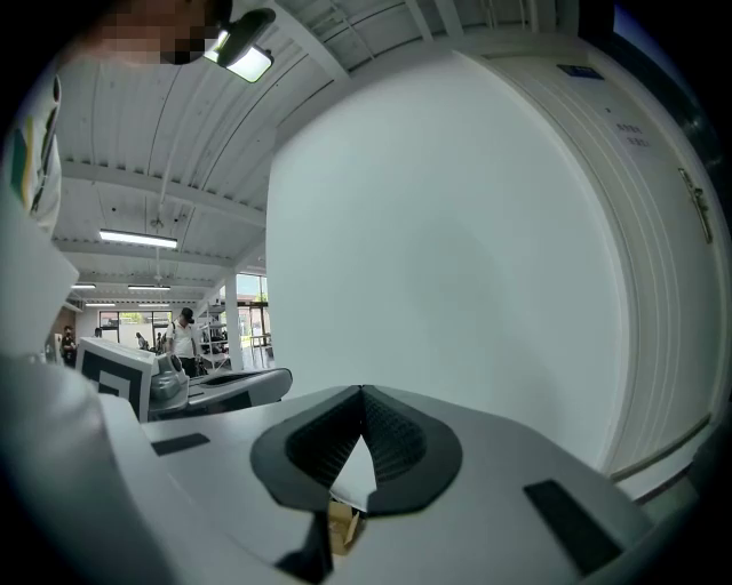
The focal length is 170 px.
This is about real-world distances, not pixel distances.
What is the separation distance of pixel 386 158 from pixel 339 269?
47.6 centimetres

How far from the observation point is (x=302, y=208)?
77.6 centimetres

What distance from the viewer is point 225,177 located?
134.0 centimetres

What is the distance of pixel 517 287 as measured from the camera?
1.229 feet

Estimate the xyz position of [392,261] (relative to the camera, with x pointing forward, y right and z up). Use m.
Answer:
(0.547, 0.085, 0.106)

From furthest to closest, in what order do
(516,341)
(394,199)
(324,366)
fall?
(324,366)
(394,199)
(516,341)

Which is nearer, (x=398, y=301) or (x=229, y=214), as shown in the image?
(x=398, y=301)

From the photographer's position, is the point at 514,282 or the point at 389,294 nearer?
the point at 514,282

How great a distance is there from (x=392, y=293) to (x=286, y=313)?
1.827 ft

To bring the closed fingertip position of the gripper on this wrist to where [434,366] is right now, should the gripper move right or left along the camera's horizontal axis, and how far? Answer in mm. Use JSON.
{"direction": "right", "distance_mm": 208}

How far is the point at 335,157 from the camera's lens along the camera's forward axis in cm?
69.3

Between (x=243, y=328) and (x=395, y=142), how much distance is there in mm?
5537

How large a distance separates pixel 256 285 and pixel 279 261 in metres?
5.004

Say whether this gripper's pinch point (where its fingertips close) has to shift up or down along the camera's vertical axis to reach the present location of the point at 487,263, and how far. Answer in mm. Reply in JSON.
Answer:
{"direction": "up", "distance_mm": 137}

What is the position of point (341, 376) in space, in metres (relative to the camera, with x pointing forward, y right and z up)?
(0.636, -0.099, -0.325)

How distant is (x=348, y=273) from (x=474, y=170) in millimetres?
552

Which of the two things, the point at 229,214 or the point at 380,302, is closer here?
the point at 380,302

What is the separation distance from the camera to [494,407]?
37.9 centimetres

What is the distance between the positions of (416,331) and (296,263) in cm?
60.9

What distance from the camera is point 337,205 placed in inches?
26.25

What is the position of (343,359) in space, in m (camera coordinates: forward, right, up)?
(0.631, -0.087, -0.250)

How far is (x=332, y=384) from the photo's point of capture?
658 millimetres

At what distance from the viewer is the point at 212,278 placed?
3.589m

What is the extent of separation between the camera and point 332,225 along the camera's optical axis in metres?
0.677

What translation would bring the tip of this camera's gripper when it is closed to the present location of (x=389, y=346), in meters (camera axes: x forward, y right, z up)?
(0.438, 0.081, -0.120)

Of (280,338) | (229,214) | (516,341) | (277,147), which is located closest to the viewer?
(516,341)

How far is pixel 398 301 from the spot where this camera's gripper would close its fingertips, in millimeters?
442
